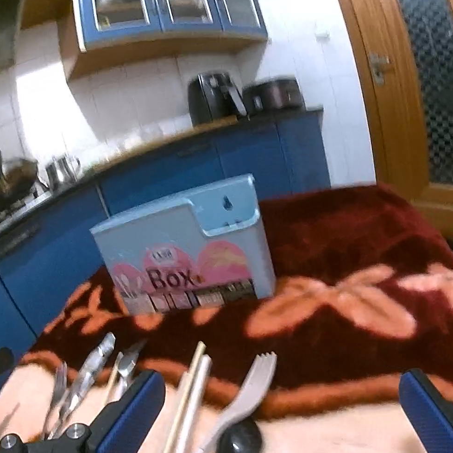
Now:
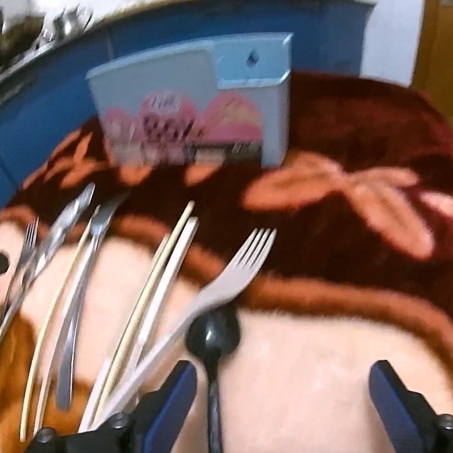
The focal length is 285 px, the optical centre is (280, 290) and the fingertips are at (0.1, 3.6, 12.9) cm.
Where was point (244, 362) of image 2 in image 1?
out of view
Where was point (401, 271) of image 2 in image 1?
[391, 354]
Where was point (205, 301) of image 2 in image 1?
[228, 418]
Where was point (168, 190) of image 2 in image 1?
[180, 332]
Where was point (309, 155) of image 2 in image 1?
[295, 280]
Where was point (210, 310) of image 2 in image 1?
[234, 424]
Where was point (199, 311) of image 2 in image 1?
[224, 426]
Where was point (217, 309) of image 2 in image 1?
[240, 422]
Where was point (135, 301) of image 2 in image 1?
[167, 428]
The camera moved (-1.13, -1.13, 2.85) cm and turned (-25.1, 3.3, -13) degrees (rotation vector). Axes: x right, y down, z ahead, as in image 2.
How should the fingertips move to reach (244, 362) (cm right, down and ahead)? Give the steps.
Match in image 1: out of view, so can't triangulate
Depth by eye ~ 14.1 cm
Right of the camera ~ -1.9 cm
Down from the camera ~ 3.7 cm
Offset = (right, down, depth) - fingertips = (-1.9, 3.7, 14.1) - (0.1, 3.6, 12.9) = (-2.0, 0.1, 1.2) cm
Would the fingertips close on that exact spot? maybe
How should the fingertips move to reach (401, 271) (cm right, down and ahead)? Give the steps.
Match in image 1: (391, 354)
Lens distortion: noticeable, but triangulation still works here
Without the rotation = (391, 354) rotated by (25.1, -3.3, 13) degrees = (368, 249)
Shift in x = 368 - 401 = -33 px
Pixels from centre = 368 - 280 = 88 px
Depth = (focal length * move right - pixels from centre * move ahead) / shift = (285 * (-1.13) - 88 * 2.85) / (-33) = (-322.05 - 250.8) / (-33) = -572.85 / (-33) = 17.4 cm
Right of the camera ~ 7.9 cm
Down from the camera ~ -1.2 cm
Offset = (right, down, depth) - fingertips = (7.9, -1.2, 17.4) - (0.1, 3.6, 12.9) = (7.8, -4.8, 4.5) cm
Would the fingertips close on that exact spot? no
